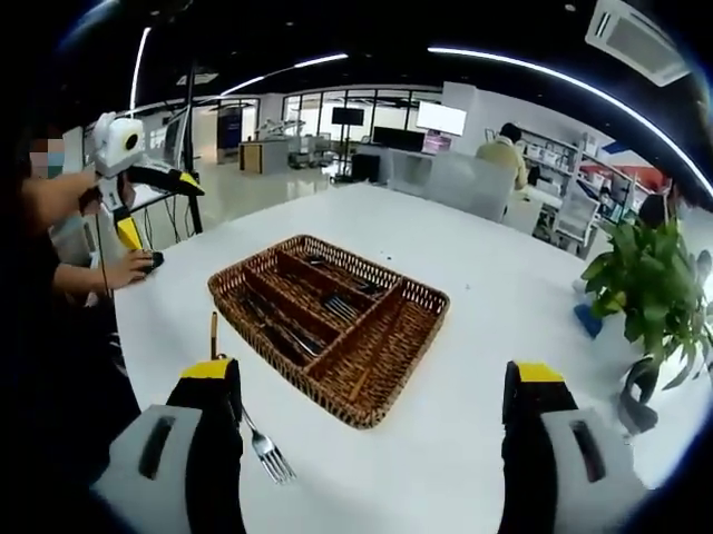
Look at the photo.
What's the camera's distance to the brown wicker cutlery tray at 414,298?
1. 195.3 cm 2. 117.5 cm 3. 70.7 cm 4. 42.5 cm
4.
In the actual world, the loose fork at 265,447 is how far from the wooden handle at 214,332?
1. 34.0 cm 2. 21.2 cm
2.
Is the loose fork at 265,447 nearer to the camera than the white table at 468,256, or the other way round?
1. the white table 2. the loose fork
2.
Estimate how far from the lens point 208,206 is.
1. 140.7 cm 2. 66.5 cm 3. 297.5 cm
3.
distance from camera to the wooden handle at 214,332?
1. 31.3 cm 2. 65.8 cm
1.
how far past point 455,365 is point 381,98, depth-wise
1. 94.9 cm 2. 208.1 cm 3. 456.2 cm
3.
